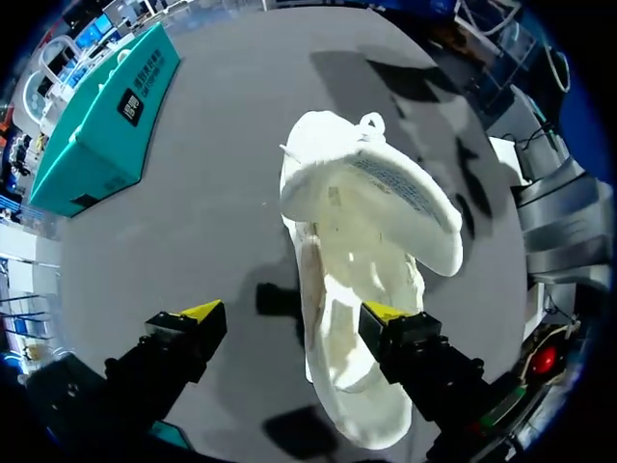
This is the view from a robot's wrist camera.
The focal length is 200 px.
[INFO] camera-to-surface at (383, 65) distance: 27 centimetres
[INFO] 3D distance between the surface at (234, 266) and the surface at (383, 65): 42 centimetres
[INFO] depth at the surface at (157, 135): 25 centimetres
